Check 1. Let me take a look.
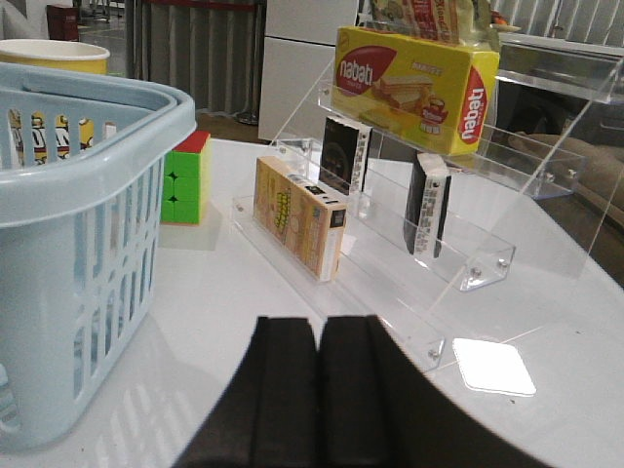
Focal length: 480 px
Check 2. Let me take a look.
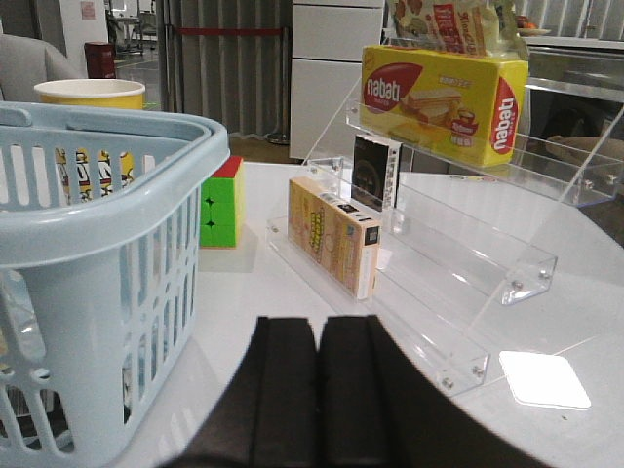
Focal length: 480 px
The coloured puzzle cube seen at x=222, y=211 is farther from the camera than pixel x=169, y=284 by 9in.
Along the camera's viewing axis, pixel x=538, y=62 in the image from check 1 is 16in out.
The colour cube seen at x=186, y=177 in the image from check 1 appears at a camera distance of 21in.
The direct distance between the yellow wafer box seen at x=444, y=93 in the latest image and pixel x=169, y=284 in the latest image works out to 12in.
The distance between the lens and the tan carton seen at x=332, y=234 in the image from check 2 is 20in.
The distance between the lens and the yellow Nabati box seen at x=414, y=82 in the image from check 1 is 18in.
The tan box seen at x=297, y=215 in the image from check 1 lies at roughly 19in from the camera.
